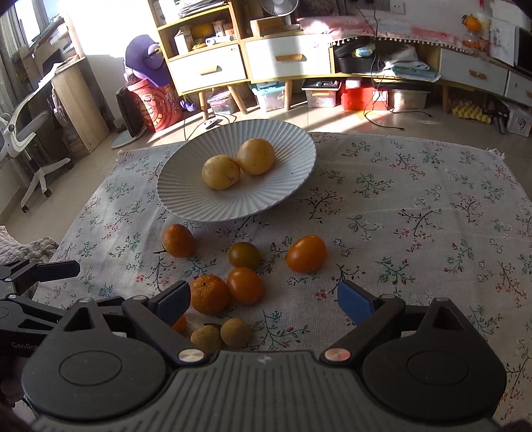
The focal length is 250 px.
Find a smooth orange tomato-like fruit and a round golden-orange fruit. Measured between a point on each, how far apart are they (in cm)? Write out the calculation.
Smooth orange tomato-like fruit: pixel (307, 254), depth ≈ 21.0 cm
Round golden-orange fruit: pixel (178, 240), depth ≈ 24.8 cm
Gap in the image plane ≈ 12.7 cm
Depth gap = 24.8 − 21.0 = 3.8 cm
Straight-line distance = √(gap in the image plane² + depth gap²) = √(12.7² + 3.8²) = 13.3 cm
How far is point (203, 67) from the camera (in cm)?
96.9
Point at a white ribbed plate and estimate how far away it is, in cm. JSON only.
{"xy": [182, 189], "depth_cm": 30.5}
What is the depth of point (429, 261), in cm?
20.4
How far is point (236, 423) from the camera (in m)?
0.04
